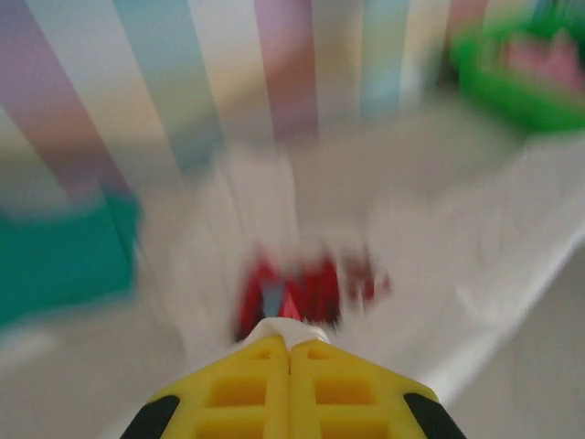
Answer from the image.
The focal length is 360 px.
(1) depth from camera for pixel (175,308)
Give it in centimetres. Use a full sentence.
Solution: From the look of it, pixel (175,308) is 43.1 centimetres from the camera.
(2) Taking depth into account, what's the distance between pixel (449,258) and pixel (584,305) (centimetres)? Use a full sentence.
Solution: The actual distance between pixel (449,258) and pixel (584,305) is close to 14.2 centimetres.
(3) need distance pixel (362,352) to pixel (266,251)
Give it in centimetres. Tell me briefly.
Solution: The Euclidean distance from pixel (362,352) to pixel (266,251) measures 17.9 centimetres.
